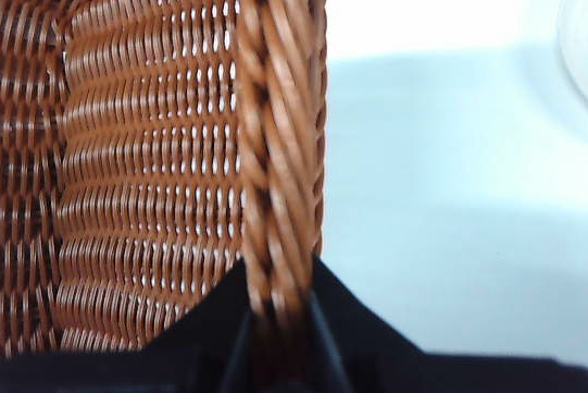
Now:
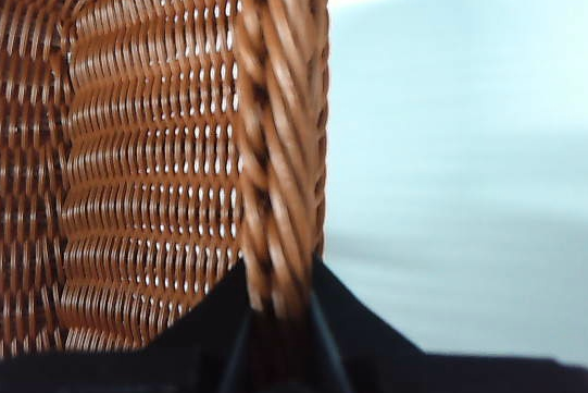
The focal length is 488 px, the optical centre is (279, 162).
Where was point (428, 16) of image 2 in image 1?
hidden
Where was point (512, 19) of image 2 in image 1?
[360, 81]
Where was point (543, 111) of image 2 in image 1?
[377, 150]
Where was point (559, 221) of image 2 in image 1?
[381, 230]
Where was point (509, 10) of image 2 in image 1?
[359, 75]
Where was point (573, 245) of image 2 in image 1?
[389, 247]
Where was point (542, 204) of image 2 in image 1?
[371, 217]
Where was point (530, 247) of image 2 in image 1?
[361, 249]
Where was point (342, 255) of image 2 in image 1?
hidden
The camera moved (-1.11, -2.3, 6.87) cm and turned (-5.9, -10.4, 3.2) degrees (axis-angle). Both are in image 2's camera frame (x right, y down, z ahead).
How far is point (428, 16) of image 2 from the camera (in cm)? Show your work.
In image 1: hidden, so can't triangulate
Depth ≈ 32.6 cm
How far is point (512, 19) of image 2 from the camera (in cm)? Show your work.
In image 1: (360, 81)
Lens distortion: small
With the camera's turn undone = (360, 81) rotated by (5.9, 10.4, -3.2) degrees = (452, 16)
Parallax in x = 452 - 512 = -60 px
Pixels from centre = 452 - 279 = 173 px
Depth = (focal length · move right - pixels from centre · move ahead) / parallax = (488 · (-1.11) - 173 · 6.87) / (-60) = (-541.68 - 1188.51) / (-60) = -1730.19 / (-60) = 28.8 cm
